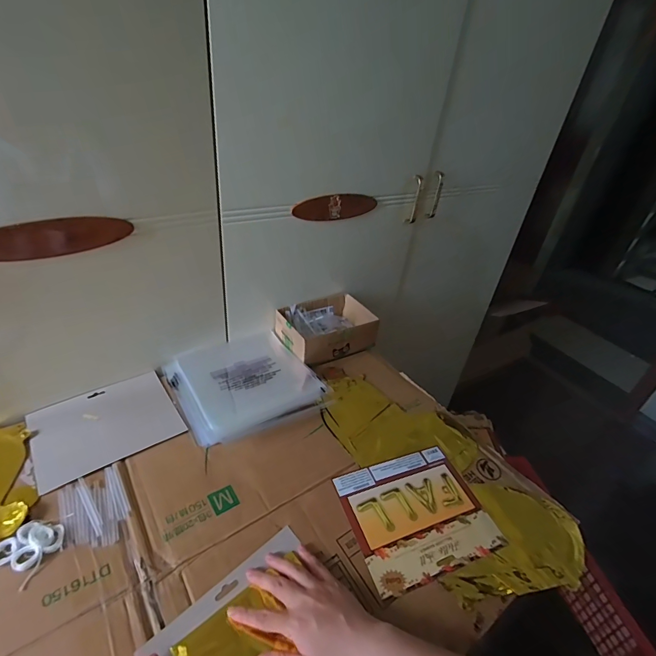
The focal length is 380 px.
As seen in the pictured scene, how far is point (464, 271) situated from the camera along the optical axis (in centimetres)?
126.7

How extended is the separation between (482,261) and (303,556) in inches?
42.16

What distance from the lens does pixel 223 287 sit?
2.354ft

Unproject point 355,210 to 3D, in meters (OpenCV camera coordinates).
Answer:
(0.055, -0.235, 0.758)

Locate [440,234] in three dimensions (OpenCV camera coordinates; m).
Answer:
(0.358, -0.298, 1.209)

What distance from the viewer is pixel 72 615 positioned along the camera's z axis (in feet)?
1.30

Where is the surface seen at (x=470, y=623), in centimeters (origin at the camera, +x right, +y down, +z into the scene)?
(16.5, 34.1, 43.7)

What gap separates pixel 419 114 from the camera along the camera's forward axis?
2.680ft

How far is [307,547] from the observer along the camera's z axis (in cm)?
47.6

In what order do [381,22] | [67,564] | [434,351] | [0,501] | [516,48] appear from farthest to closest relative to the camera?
[434,351] → [516,48] → [381,22] → [0,501] → [67,564]

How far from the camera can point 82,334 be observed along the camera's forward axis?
0.64m

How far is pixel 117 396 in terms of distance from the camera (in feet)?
2.10

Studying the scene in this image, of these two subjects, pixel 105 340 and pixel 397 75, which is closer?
pixel 105 340

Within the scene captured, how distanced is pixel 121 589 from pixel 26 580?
0.10 meters

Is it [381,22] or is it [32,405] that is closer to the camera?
[32,405]

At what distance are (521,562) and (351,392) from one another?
0.35 meters

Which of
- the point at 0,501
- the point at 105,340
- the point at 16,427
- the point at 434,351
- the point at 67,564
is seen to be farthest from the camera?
the point at 434,351

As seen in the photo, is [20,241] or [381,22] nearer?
[20,241]

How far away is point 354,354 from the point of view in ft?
2.65

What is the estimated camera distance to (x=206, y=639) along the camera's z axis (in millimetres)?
388

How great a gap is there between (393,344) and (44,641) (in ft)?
3.96

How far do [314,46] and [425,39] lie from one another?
0.923ft

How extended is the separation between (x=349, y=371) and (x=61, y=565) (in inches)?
20.24
